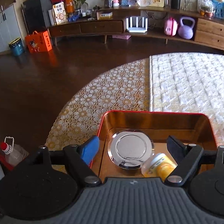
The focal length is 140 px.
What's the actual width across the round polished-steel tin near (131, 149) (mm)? ~73 mm
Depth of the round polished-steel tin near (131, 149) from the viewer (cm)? ~22.0 cm
